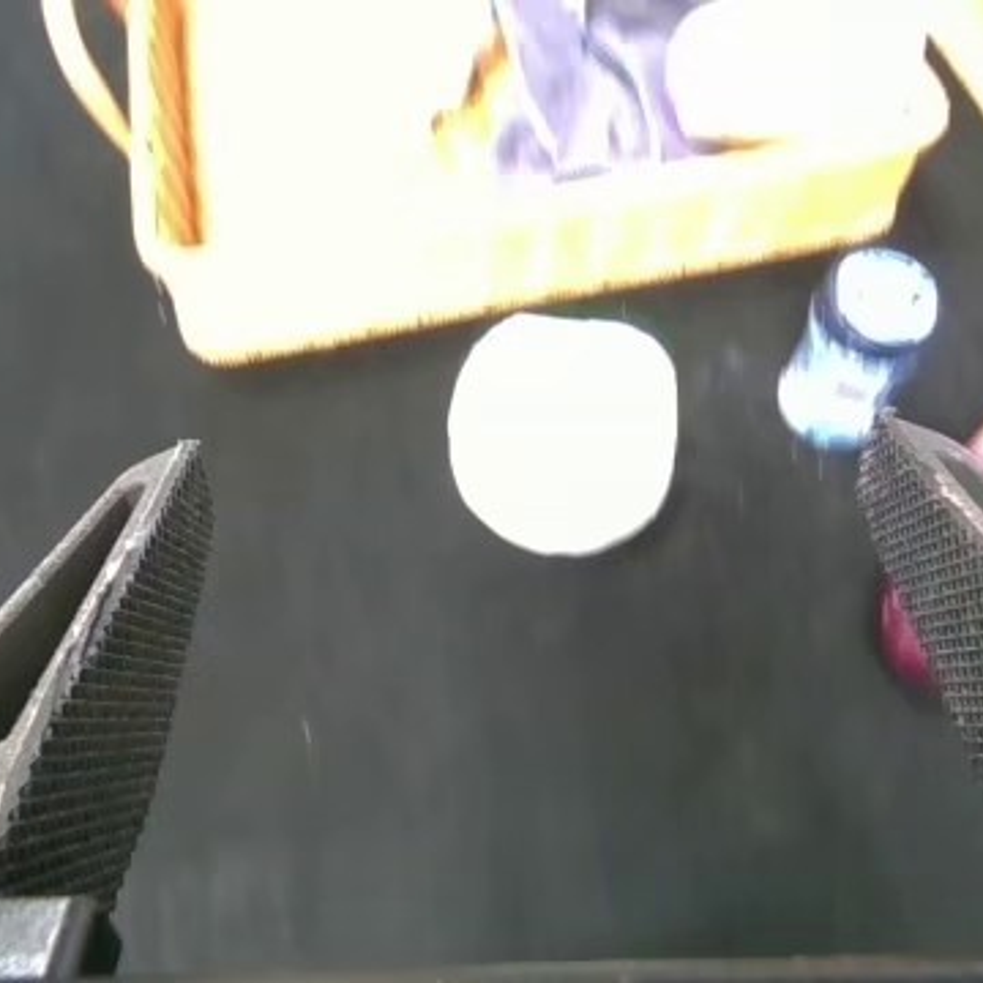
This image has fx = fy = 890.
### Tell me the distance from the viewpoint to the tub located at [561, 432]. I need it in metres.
Maybe 0.401 metres.

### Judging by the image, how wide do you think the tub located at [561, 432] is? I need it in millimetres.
Something like 104 millimetres.

